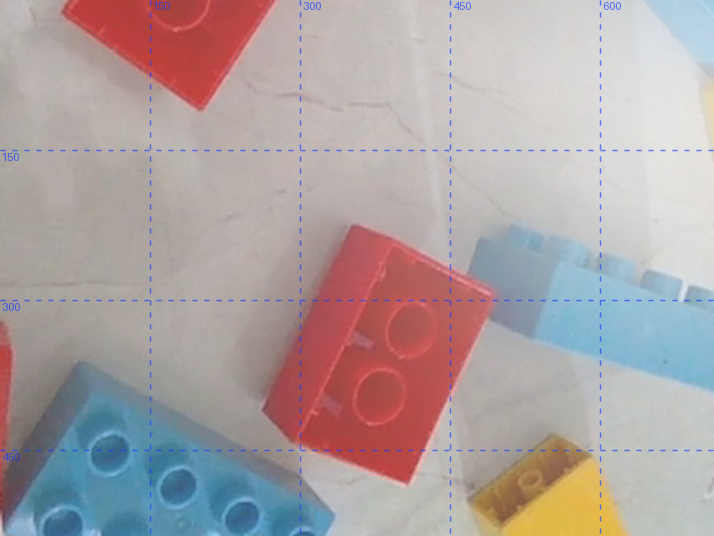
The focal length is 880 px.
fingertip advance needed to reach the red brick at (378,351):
8.6 cm
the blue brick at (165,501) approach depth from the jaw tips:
5.7 cm
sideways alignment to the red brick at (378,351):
1.2 cm to the right
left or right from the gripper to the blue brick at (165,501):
Left
